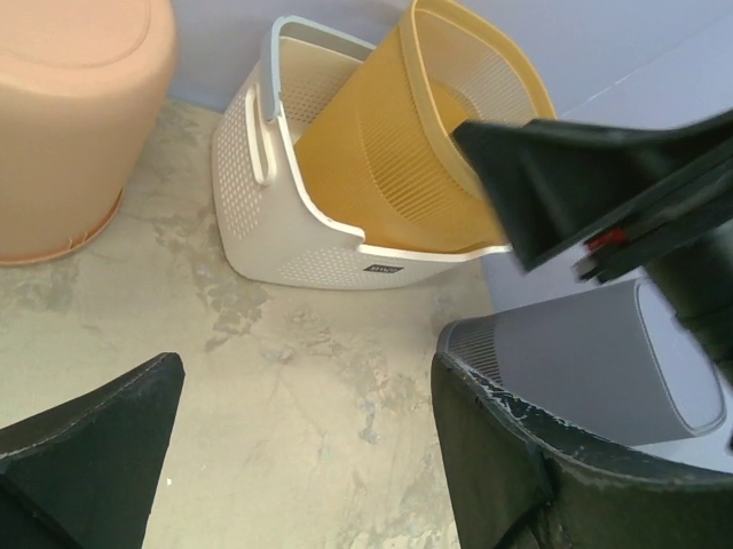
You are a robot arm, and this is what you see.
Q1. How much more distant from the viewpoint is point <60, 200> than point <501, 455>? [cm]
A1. My estimate is 29.7 centimeters.

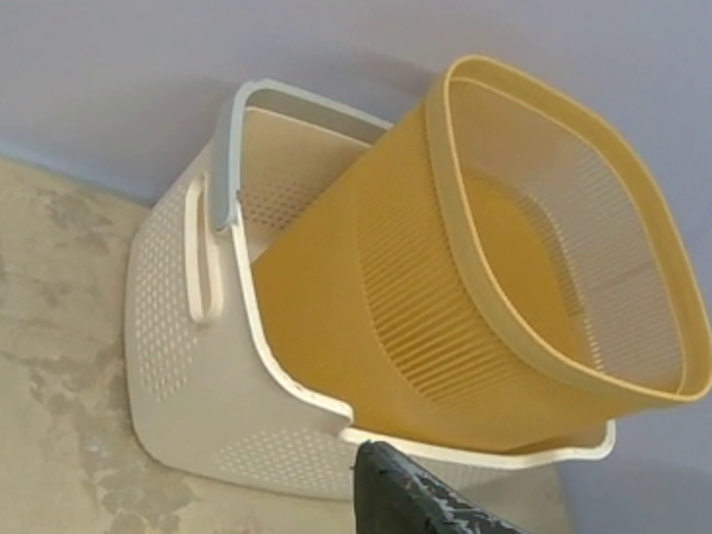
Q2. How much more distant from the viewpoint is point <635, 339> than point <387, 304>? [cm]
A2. My estimate is 13.7 centimeters.

